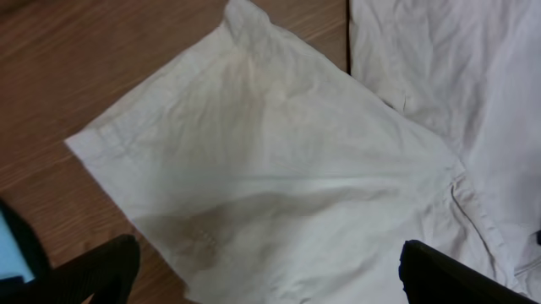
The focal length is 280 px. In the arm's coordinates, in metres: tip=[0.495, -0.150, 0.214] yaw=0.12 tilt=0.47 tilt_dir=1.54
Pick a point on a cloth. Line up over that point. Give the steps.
Cloth: pixel (276, 181)
Where the gripper would land: (255, 184)
Gap right in the image ≈ 0.024 m
Gap up in the image ≈ 0.005 m
Image right, in the arm's axes = (cos(yaw), sin(yaw)) = (cos(0.12), sin(0.12)) = (0.993, 0.120)
Image up, in the arm's axes = (-sin(yaw), cos(yaw)) = (-0.120, 0.993)
Move = gap right × image right + gap up × image up = 0.024 × (0.993, 0.120) + 0.005 × (-0.120, 0.993) = (0.023, 0.008) m
New position = tip + move = (0.495, -0.150) + (0.023, 0.008) = (0.518, -0.142) m
Length of the move = √(0.023² + 0.008²) = 0.024 m
Lined up before the move (within 0.02 m)? 0.024 ≥ 0.02, so no
